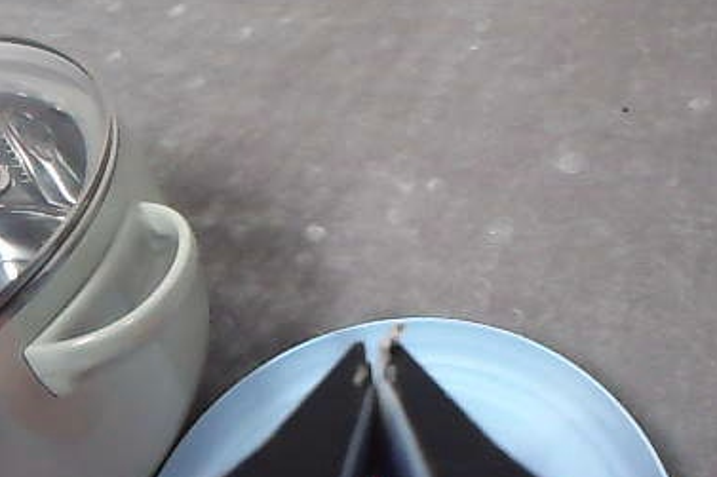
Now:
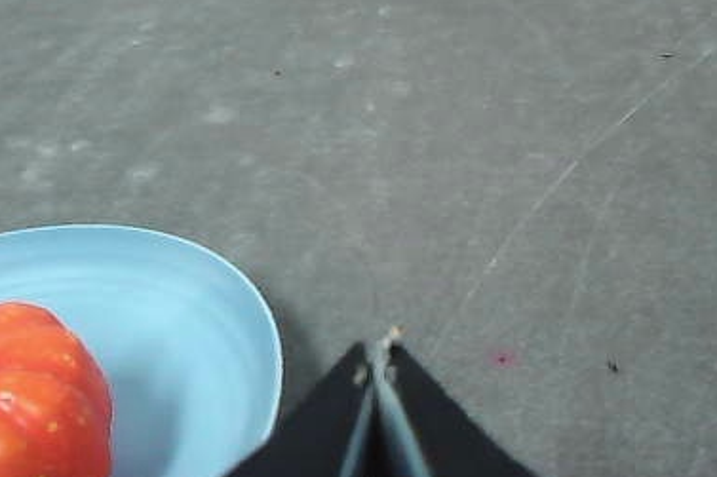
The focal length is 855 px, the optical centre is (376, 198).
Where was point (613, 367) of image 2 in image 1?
out of view
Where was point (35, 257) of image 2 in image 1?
[424, 342]
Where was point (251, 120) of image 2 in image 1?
[604, 175]
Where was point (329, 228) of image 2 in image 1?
[700, 340]
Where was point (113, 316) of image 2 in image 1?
[496, 416]
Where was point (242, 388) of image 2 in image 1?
out of view
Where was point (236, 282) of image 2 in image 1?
[626, 424]
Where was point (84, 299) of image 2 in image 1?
[468, 391]
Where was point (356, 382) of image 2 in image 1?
on the gripper
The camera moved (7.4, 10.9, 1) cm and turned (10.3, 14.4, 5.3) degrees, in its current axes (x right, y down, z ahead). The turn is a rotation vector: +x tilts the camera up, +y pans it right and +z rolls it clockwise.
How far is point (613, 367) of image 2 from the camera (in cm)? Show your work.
Same point in image 1: out of view, so can't triangulate
Estimated depth: about 29.0 cm
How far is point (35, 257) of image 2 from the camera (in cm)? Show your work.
Same point in image 1: (424, 342)
Lens distortion: small
Corrected for the turn = (424, 342) rotated by (-10.3, -14.4, -5.3) degrees = (225, 516)
Shift in y = 516 - 257 = 259 px
Pixels from centre = 516 - 198 = 318 px
Depth = (focal length * move down - pixels from centre * move ahead) / shift = (855 * 10.9 - 318 * 1) / 259 = (9319.5 - 318) / 259 = 9001.5 / 259 = 34.8 cm
